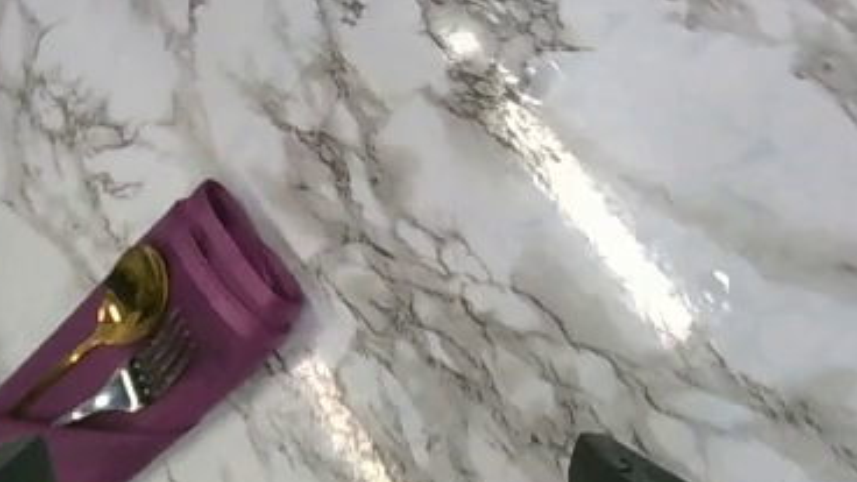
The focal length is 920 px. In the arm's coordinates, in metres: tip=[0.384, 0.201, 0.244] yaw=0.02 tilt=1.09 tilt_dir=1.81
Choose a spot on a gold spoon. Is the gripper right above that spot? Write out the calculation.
Gold spoon: pixel (138, 285)
Where the gripper would land: (564, 476)
Gap right in the image: about -0.182 m
Gap up in the image: about 0.090 m
Image right, in the arm's axes = (cos(yaw), sin(yaw)) = (cos(0.02), sin(0.02)) = (1.000, 0.020)
Image up, in the arm's axes = (-sin(yaw), cos(yaw)) = (-0.020, 1.000)
Move = gap right * image right + gap up * image up = -0.182 * (1.000, 0.020) + 0.090 * (-0.020, 1.000) = (-0.184, 0.086) m
New position = tip + move = (0.384, 0.201) + (-0.184, 0.086) = (0.200, 0.287) m
Distance to move = sqrt((-0.184)^2 + 0.086^2) = 0.203 m
Lined up (within 0.02 m)? 0.203 >= 0.02, so no
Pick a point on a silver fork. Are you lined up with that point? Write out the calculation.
Silver fork: pixel (159, 364)
Where the gripper would land: (564, 476)
Gap right in the image: about -0.178 m
Gap up in the image: about 0.055 m
Image right, in the arm's axes = (cos(yaw), sin(yaw)) = (cos(0.02), sin(0.02)) = (1.000, 0.020)
Image up, in the arm's axes = (-sin(yaw), cos(yaw)) = (-0.020, 1.000)
Move = gap right * image right + gap up * image up = -0.178 * (1.000, 0.020) + 0.055 * (-0.020, 1.000) = (-0.179, 0.051) m
New position = tip + move = (0.384, 0.201) + (-0.179, 0.051) = (0.205, 0.252) m
Distance to move = sqrt((-0.179)^2 + 0.051^2) = 0.186 m
Lined up (within 0.02 m)? 0.186 >= 0.02, so no
